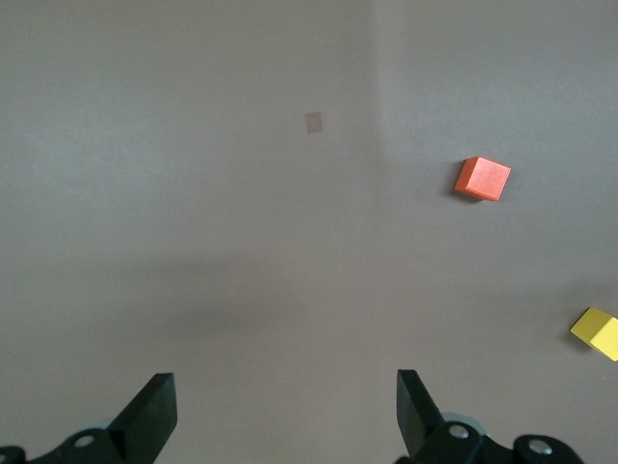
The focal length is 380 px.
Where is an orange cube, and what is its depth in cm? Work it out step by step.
Position in the image: (483, 178)
Endpoints: (461, 171), (503, 187)
Apparent size = sqrt((503 - 461)**2 + (187 - 171)**2) = 45 px
Actual size ~ 6.1 cm
Distance = focal length * actual size / apparent size = 380 * 6.1 / 45 = 51.5 cm
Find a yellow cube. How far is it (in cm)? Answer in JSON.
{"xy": [599, 332], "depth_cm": 54.0}
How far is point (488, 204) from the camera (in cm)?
56.6
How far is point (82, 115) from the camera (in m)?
0.572
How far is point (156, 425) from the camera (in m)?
0.133
